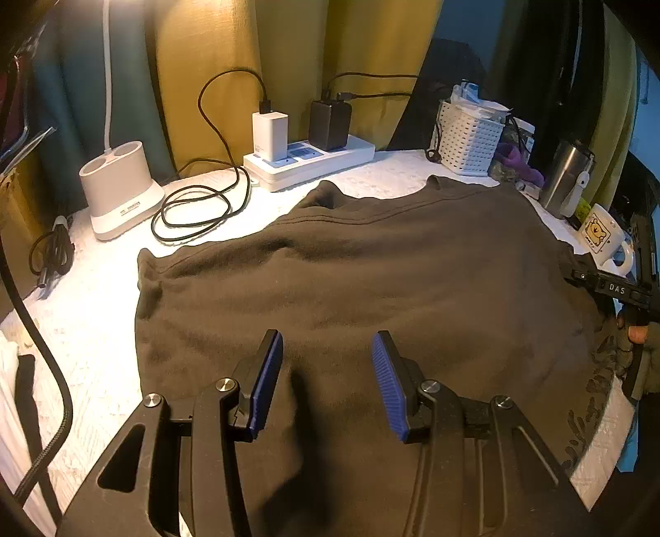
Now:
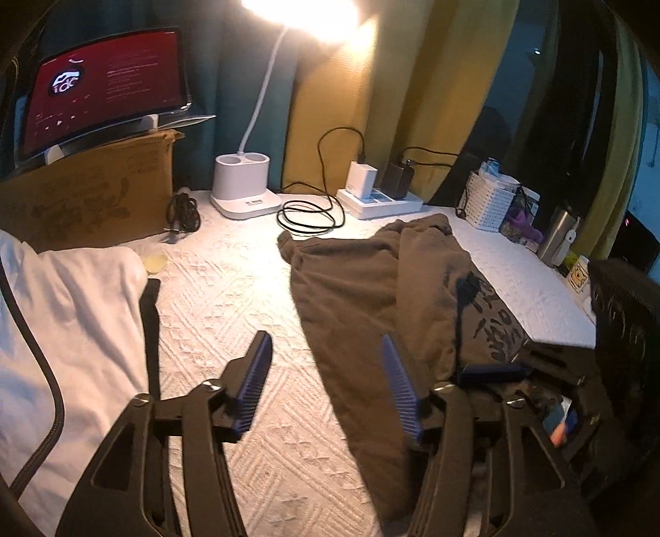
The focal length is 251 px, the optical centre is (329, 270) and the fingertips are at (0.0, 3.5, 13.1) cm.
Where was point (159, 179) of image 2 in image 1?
[13, 231]
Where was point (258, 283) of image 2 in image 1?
[117, 339]
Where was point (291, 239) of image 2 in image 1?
[148, 261]
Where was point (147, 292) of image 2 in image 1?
[21, 378]
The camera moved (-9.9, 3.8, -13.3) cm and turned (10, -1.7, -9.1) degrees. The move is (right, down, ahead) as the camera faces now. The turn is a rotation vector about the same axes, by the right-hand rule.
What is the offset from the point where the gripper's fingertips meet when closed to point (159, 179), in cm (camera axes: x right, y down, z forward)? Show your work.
In image 1: (13, 231)
Lens distortion: too large to triangulate
Depth by eye ≈ 23.4 cm
Right of the camera ≈ -20.3 cm
Down from the camera ≈ -10.8 cm
From the fingertips = (right, down, depth) - fingertips = (-20.3, -10.8, 23.4) - (0.0, 3.5, 13.1) = (-20.3, -14.3, 10.3) cm
If I closed now, would that point be between the fingertips? no
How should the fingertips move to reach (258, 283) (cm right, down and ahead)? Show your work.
In image 1: (117, 339)
Lens distortion: too large to triangulate
Depth by eye ≈ 25.5 cm
Right of the camera ≈ -7.5 cm
Down from the camera ≈ 1.4 cm
From the fingertips = (right, down, depth) - fingertips = (-7.5, 1.4, 25.5) - (0.0, 3.5, 13.1) = (-7.5, -2.1, 12.4) cm
If I closed now, would that point be between the fingertips? no
